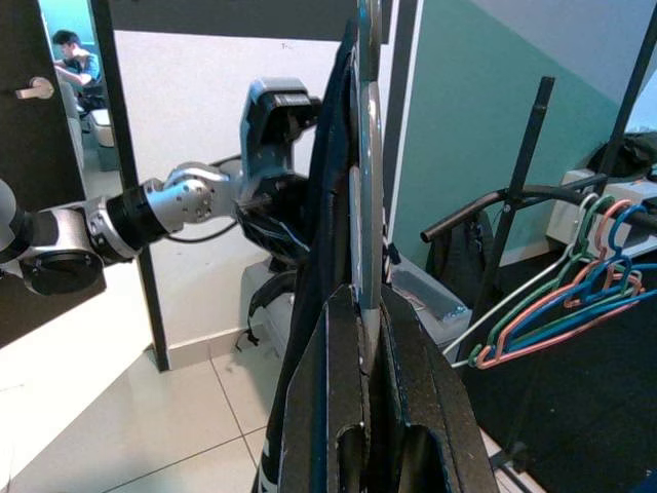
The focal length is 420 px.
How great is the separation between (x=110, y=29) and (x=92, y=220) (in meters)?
0.702

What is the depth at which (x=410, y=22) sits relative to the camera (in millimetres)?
1067

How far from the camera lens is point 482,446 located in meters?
0.064

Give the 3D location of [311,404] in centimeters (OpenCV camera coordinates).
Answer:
(-0.3, 2.7, 6.8)

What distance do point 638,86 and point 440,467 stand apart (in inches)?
30.10

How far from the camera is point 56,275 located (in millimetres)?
368

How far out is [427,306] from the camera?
1049mm

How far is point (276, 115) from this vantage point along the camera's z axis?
11.32 inches

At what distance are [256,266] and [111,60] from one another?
60.5cm

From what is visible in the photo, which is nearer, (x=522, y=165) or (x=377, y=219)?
(x=377, y=219)

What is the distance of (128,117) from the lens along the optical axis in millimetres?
936

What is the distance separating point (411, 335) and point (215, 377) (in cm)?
126.3

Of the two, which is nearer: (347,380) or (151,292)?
(347,380)

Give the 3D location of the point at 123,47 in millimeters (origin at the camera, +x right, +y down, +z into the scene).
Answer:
(-450, -428, 892)

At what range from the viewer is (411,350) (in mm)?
77

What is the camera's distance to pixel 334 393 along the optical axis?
0.067 m

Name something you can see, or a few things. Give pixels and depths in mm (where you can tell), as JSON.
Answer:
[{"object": "person", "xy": [74, 62]}, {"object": "bar", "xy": [363, 267], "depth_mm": 84}]

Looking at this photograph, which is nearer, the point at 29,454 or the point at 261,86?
the point at 261,86
